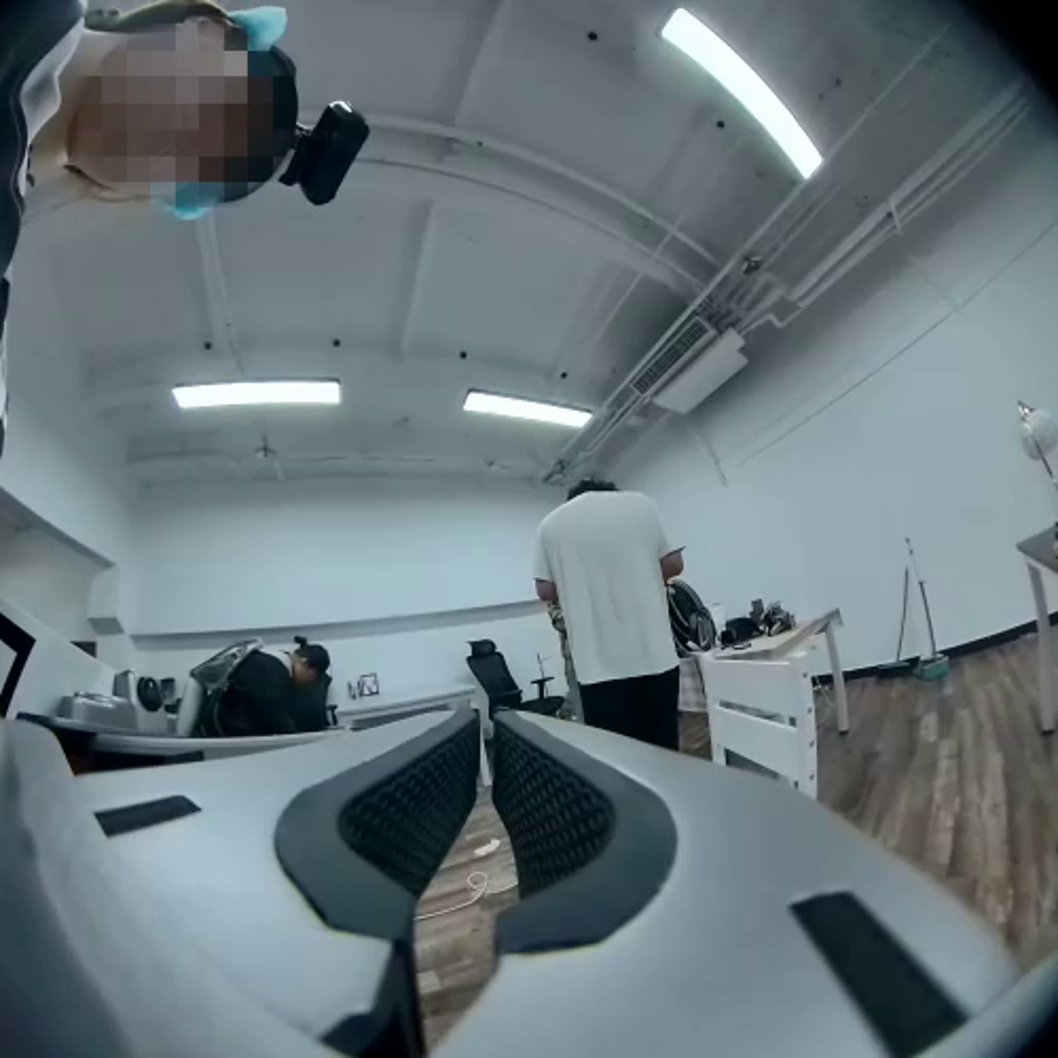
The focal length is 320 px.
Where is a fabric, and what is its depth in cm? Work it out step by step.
Pixel: (599, 546)
Endpoints: (605, 494), (605, 680)
Size in the image = 680 − 494 = 186 px
Real size ≈ 63.8 cm
Depth = focal length × real size / size in the image = 320 × 63.8 / 186 = 109.8 cm
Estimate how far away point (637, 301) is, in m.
2.251
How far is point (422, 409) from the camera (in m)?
2.958
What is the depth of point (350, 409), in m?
2.721
